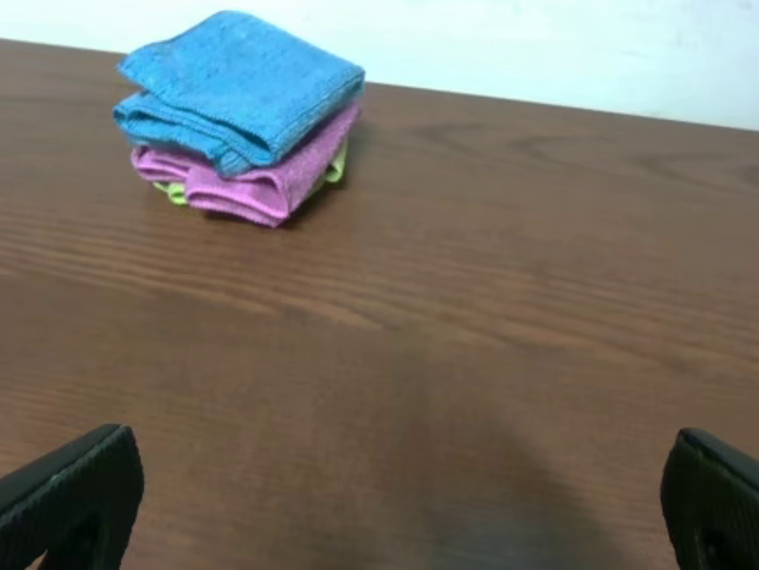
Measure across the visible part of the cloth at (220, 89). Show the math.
Physical size ~ 13.0 cm
Endpoints: (131, 55), (314, 126)
Apparent size = sqrt((314 - 131)**2 + (126 - 55)**2) = 196 px
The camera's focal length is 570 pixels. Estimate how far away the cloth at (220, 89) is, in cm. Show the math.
Distance = focal length * physical size / apparent size = 570 * 13.0 / 196 = 37.8 cm
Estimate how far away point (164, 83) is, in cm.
36.0
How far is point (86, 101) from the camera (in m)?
0.527
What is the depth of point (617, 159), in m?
0.512
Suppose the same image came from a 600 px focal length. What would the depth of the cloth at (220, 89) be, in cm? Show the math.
Distance = focal length * physical size / apparent size = 600 * 13.0 / 196 = 39.8 cm
